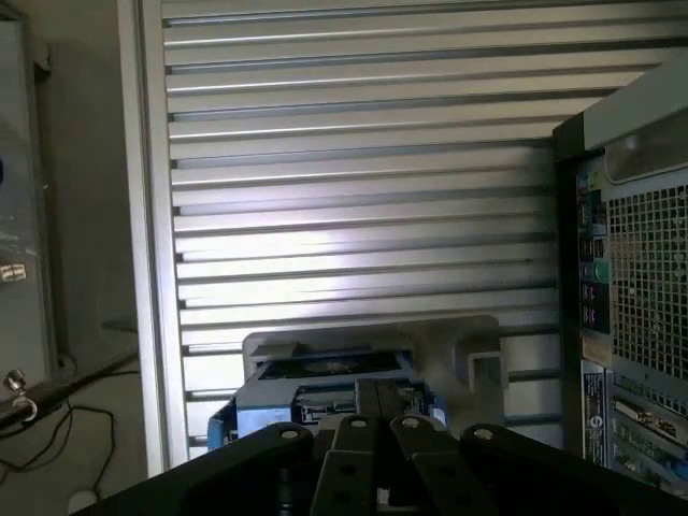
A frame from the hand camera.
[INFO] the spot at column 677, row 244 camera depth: 9.4 in
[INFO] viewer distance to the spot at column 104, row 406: 46.7 in
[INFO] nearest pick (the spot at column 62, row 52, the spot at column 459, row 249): The spot at column 459, row 249
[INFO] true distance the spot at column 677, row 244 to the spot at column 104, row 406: 53.2 in
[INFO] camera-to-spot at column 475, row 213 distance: 14.1 in
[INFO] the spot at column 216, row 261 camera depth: 14.2 in
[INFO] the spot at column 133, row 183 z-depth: 14.1 in
